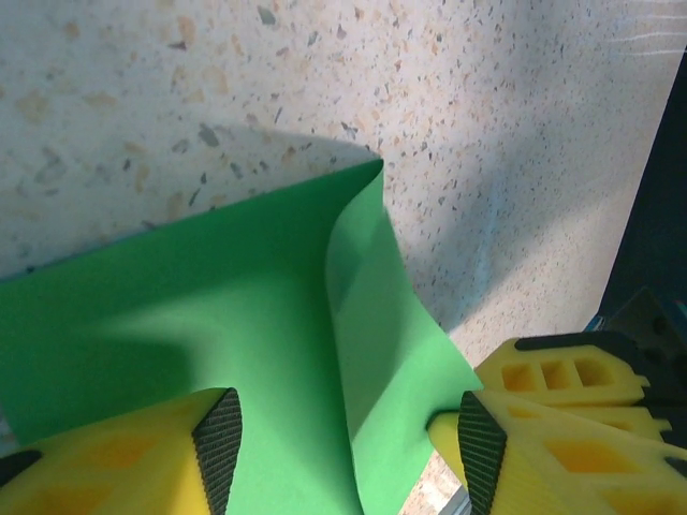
(1) By how much, and which way, is the green sheet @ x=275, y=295 off to the side of the gripper?
Solution: 0.7 inches left
(2) The green sheet: how far in front of the fingers, along the direction the hand points?
Solution: 0.8 inches
(3) Compute the up-down displacement of the green sheet from the gripper's pointing axis in the end effector's frame.
Solution: 0.7 inches up
